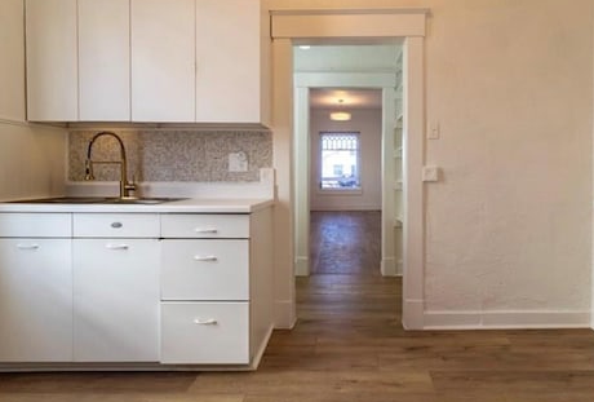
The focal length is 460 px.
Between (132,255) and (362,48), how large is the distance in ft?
10.4

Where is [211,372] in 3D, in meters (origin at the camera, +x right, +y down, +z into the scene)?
(-0.42, 0.86, 2.37)

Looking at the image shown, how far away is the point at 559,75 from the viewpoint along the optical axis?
108 inches

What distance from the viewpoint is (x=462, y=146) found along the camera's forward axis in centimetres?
283

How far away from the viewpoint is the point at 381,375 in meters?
2.24

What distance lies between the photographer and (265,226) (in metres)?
2.72

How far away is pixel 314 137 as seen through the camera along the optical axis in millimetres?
11566

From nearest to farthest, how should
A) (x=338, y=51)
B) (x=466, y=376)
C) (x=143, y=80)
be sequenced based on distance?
(x=466, y=376)
(x=143, y=80)
(x=338, y=51)

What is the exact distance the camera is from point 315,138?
1167 cm

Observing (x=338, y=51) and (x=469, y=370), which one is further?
(x=338, y=51)

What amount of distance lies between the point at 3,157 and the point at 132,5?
41.5 inches

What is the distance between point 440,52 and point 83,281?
7.90ft

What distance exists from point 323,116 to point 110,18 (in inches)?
361

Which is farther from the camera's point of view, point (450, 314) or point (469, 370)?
point (450, 314)

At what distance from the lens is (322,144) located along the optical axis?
1178 cm

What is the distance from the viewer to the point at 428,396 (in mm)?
2015

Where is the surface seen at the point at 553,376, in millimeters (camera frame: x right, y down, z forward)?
(1258, 862, 2145)

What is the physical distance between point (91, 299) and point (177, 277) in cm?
44

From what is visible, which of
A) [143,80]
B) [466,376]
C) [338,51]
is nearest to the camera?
[466,376]

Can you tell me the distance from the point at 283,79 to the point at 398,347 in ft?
5.85

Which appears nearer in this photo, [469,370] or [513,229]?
[469,370]

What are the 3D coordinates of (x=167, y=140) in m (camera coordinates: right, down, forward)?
(-0.82, -0.39, 3.02)

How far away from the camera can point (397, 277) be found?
14.4 feet
